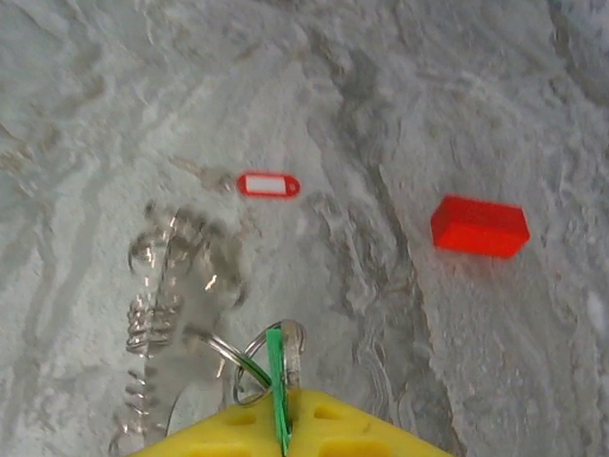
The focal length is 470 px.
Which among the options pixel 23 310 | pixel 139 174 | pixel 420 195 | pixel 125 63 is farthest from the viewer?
pixel 125 63

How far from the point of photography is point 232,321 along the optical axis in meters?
0.286

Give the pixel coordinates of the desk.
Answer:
(39, 135)

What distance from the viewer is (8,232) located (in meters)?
0.291

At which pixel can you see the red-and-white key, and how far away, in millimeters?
(268, 185), 357 millimeters

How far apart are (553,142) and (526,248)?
0.493ft

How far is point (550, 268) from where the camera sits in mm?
363

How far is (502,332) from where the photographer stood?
0.320 meters

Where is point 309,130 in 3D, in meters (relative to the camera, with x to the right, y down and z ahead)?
(0.004, -0.085, 0.406)

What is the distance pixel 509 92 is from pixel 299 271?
13.07 inches

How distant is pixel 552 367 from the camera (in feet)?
1.021

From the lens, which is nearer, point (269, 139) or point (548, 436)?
point (548, 436)

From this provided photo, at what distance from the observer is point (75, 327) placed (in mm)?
264

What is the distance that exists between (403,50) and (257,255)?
31.6 cm

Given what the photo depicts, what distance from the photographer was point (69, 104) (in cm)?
37.0

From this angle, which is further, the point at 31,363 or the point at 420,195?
the point at 420,195

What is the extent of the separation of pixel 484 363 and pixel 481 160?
19.6 cm

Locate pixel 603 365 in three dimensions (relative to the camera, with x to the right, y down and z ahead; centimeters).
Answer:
(20.2, 9.3, 32.0)

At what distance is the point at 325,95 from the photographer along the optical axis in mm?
438

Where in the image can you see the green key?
(275, 367)
